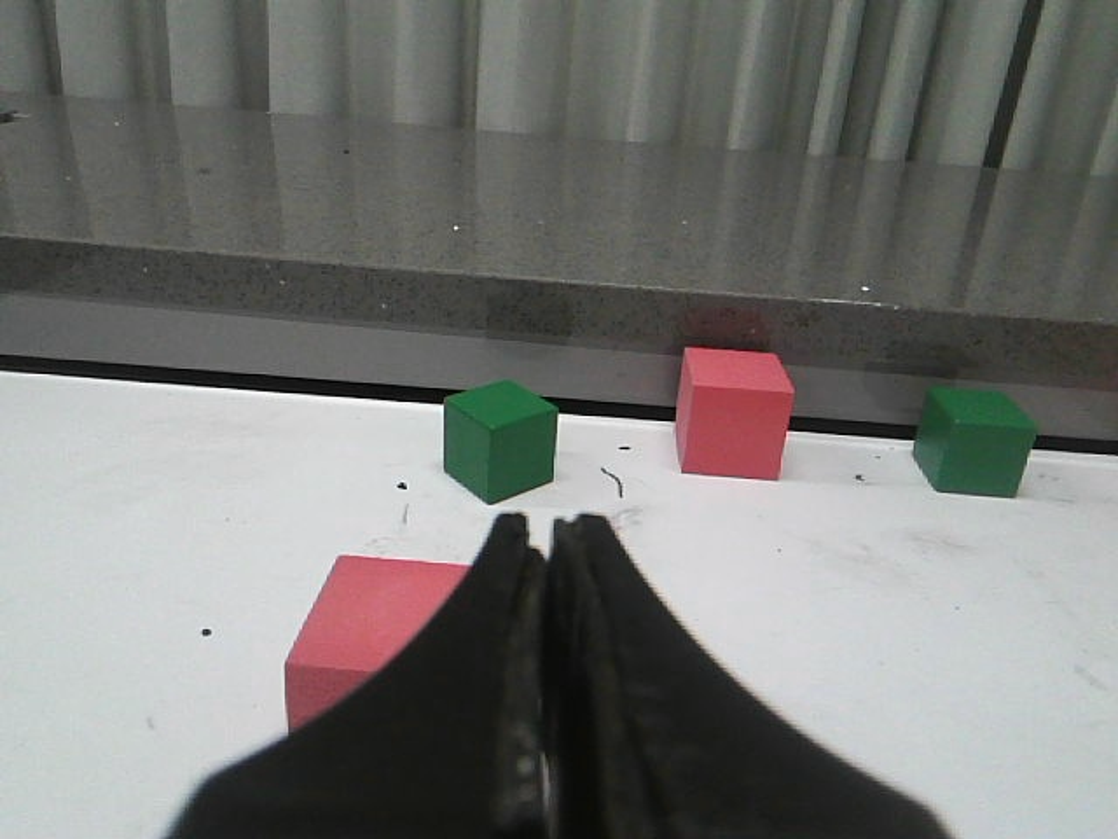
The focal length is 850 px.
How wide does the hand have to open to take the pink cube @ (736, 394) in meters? Around 0.068 meters.
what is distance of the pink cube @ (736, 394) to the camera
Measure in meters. Around 0.499 meters.
